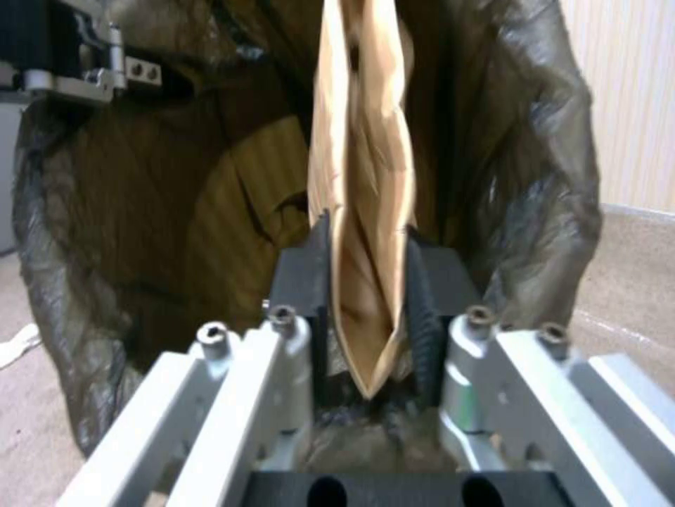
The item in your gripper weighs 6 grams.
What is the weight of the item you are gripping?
6 grams
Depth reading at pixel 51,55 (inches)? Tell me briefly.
I'd say 6.1 in.
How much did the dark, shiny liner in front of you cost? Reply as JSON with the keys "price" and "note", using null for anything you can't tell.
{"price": null, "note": "The price can't be told from the photo."}
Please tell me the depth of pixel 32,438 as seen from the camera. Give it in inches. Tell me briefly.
24.2 in, roughly.
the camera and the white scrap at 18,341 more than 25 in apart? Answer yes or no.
yes
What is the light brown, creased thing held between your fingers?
It looks like a folded piece of brown paper, possibly a paper bag.
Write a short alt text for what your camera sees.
Gripper holding brown paper over a lined bin
